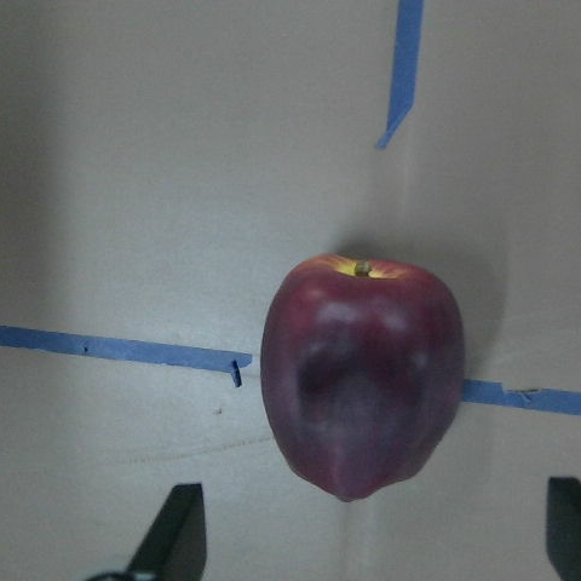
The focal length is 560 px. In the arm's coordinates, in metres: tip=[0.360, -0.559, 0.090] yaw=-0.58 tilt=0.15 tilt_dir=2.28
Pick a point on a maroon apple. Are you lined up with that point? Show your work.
Maroon apple: pixel (362, 375)
Spot straight below the gripper: (378, 456)
Gap right in the image ≈ -0.004 m
Gap up in the image ≈ 0.027 m
Image right, in the arm's axes = (cos(yaw), sin(yaw)) = (cos(-0.58), sin(-0.58)) = (0.836, -0.548)
Image up, in the arm's axes = (-sin(yaw), cos(yaw)) = (0.548, 0.836)
Move = gap right × image right + gap up × image up = -0.004 × (0.836, -0.548) + 0.027 × (0.548, 0.836) = (0.011, 0.025) m
Goal = tip + move = (0.360, -0.559) + (0.011, 0.025) = (0.371, -0.534) m
Distance to move = √(0.011² + 0.025²) = 0.027 m
Lined up (within 0.02 m)? 0.027 ≥ 0.02, so no
